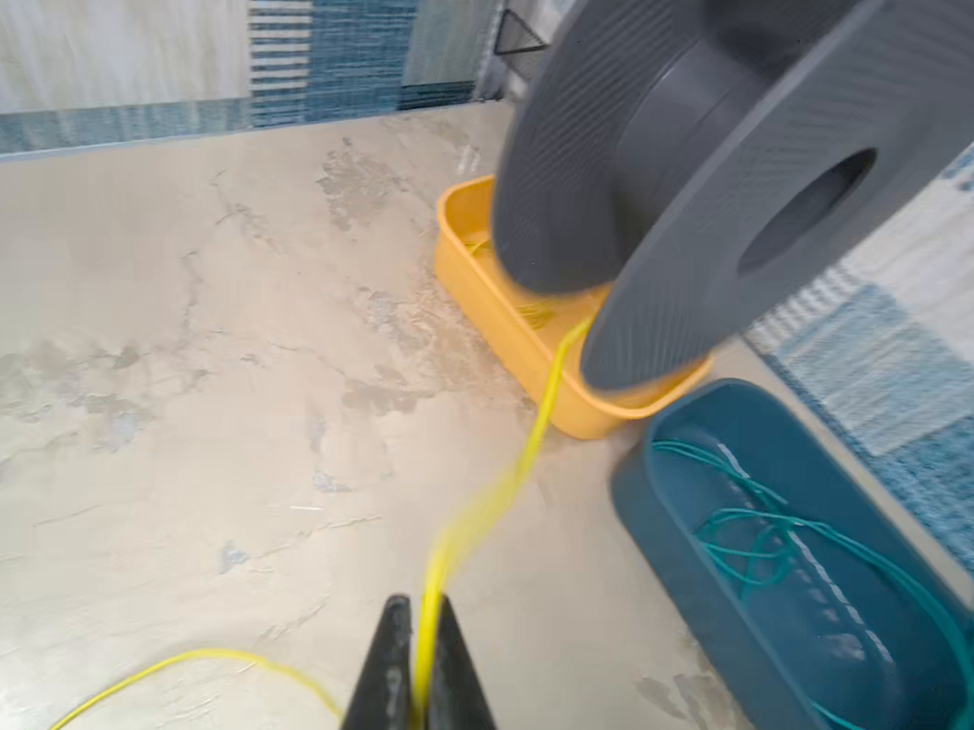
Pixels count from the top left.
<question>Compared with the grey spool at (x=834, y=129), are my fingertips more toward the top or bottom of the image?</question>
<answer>bottom</answer>
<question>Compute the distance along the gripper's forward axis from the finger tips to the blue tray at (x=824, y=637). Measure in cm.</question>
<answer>15.8 cm</answer>
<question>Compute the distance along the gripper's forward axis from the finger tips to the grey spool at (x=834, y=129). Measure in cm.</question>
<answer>8.4 cm</answer>
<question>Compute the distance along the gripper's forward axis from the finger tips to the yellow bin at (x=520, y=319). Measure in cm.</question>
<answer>27.0 cm</answer>
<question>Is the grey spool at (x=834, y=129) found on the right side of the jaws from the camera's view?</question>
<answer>yes</answer>
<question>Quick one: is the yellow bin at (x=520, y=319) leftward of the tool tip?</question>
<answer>no</answer>
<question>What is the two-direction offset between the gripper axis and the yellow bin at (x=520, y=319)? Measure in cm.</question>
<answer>8.1 cm right; 4.8 cm down</answer>
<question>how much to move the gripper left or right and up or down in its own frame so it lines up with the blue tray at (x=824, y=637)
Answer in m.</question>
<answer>0.299 m right; 0.237 m down</answer>
